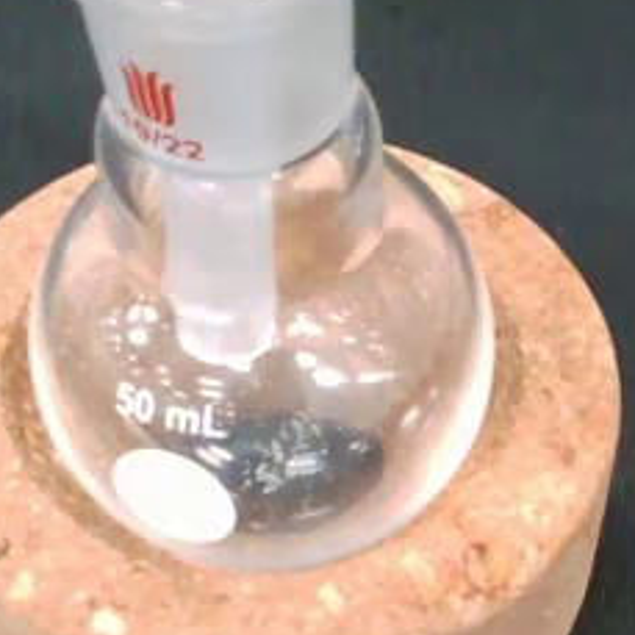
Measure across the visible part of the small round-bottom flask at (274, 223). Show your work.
Real size ≈ 4.1 cm
Opposite edges: (61, 230), (452, 219)
Size in the image = √((452 - 61)² + (230 - 219)²) = 391 px
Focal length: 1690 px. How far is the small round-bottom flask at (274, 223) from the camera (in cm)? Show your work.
Depth = focal length × real size / size in the image = 1690 × 4.1 / 391 = 17.7 cm
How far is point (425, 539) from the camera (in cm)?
17.6
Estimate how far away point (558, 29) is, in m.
0.28
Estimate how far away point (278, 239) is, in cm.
16.2
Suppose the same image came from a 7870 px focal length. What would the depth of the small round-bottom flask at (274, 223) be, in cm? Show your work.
Depth = focal length × real size / size in the image = 7870 × 4.1 / 391 = 82.5 cm
